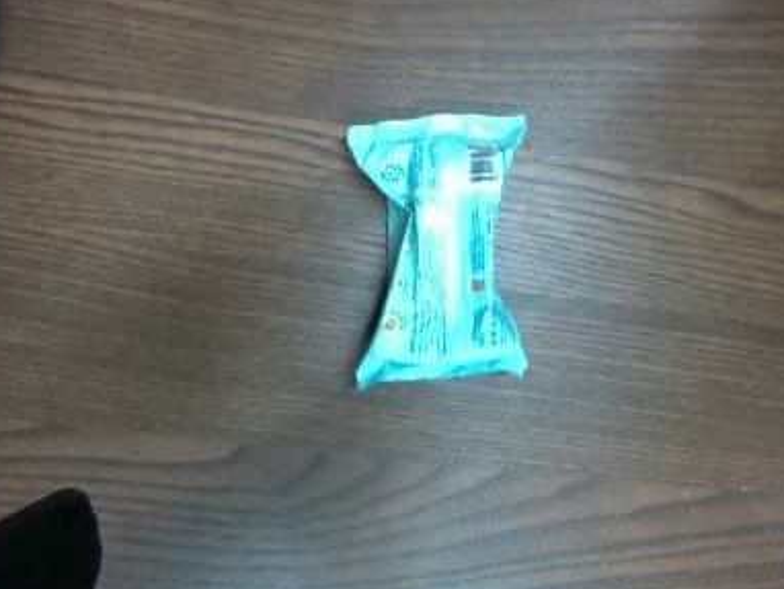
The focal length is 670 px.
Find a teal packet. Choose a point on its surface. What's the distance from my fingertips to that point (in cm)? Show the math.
Where the fingertips would meet: at (431, 529), depth ≈ 9.5 cm
Teal packet: at (438, 159), depth ≈ 30.3 cm
Forward = object depth - fingertip depth = 30.3 - 9.5 = 20.8 cm
Right of the fingertips ≈ 0.1 cm
Down from the fingertips ≈ -9.5 cm
Distance = √(forward² + right² + down²) = √(20.8² + 0.1² + (-9.5)²) = 22.9 cm
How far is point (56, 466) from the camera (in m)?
0.317
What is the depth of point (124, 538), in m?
0.321
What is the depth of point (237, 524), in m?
0.327
